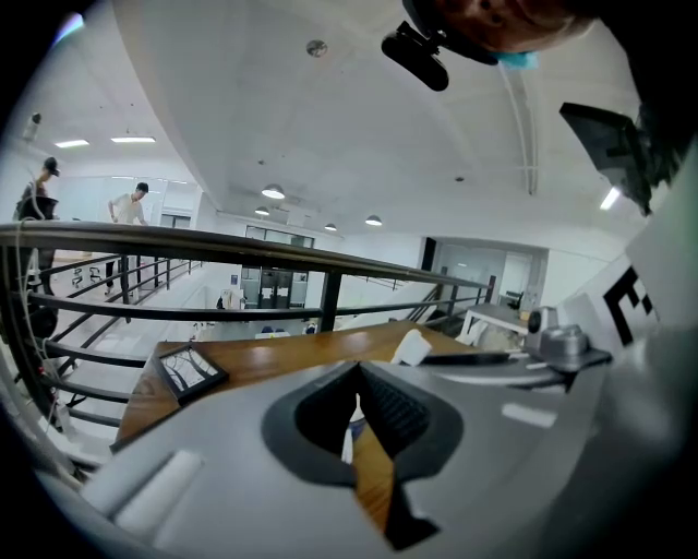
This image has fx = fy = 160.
Which of point (469,276) and point (402,138) is at the greater distance from the camera? Point (469,276).
i need the depth for point (211,241)
Report lengths in meters. Round it. 0.3 m.
From where the camera stands, is point (257,250) or point (437,250) closer? Point (257,250).
nearer the camera? point (333,305) or point (278,274) Point (333,305).
Estimate, in the real 3D scene, the distance from point (333,305) to point (469,276). Report lengths in meters. Round it. 6.1 m.
Can you measure point (257,250) to point (278,274) (meters)? Round it. 6.8 m.
Compute the norm of the vector from point (211,241) to point (437,250). Report lengths in meters. Round it. 6.4 m.
